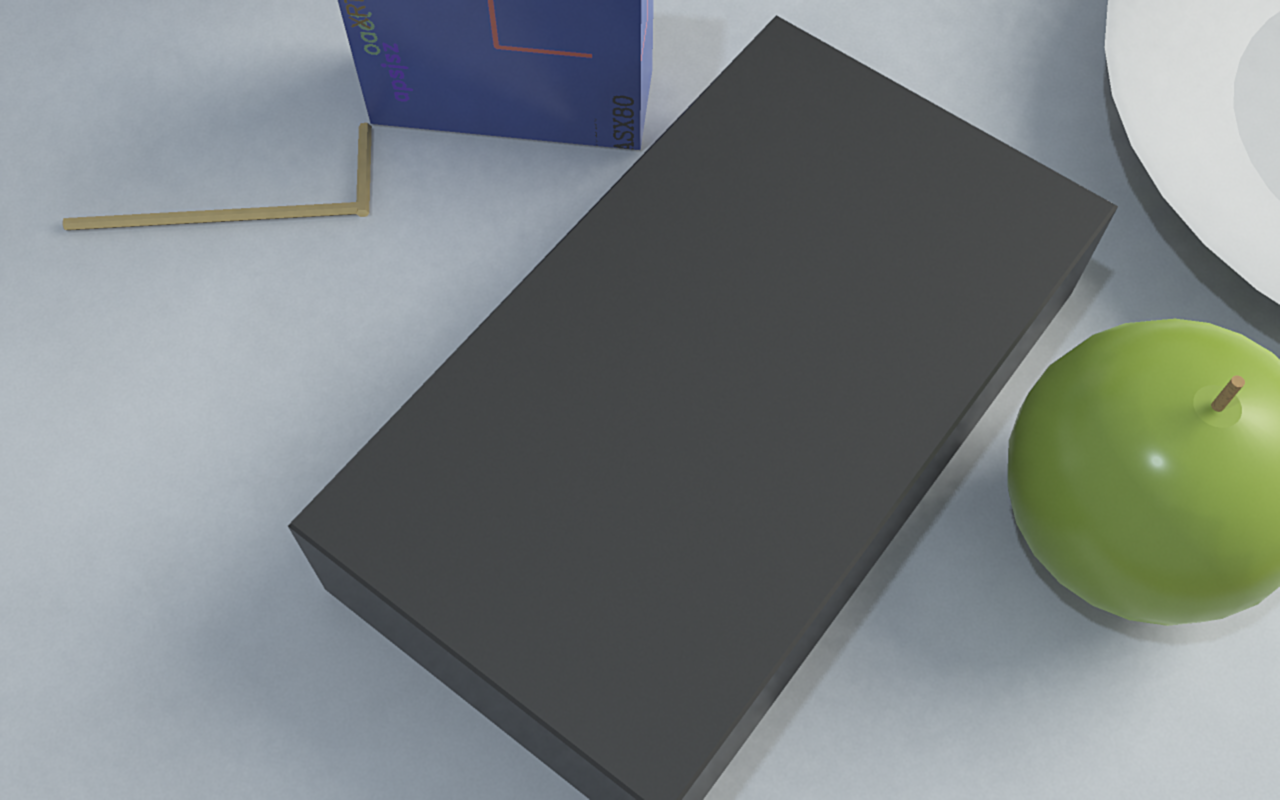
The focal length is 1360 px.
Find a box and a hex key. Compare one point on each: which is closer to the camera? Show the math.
Box: at (703, 416), depth ~ 28.5 cm
Hex key: at (248, 213), depth ~ 35.3 cm
Compare the depths: 28.5 < 35.3
Closer: box
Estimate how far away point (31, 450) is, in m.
0.325
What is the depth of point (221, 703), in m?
0.296
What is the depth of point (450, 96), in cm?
35.5
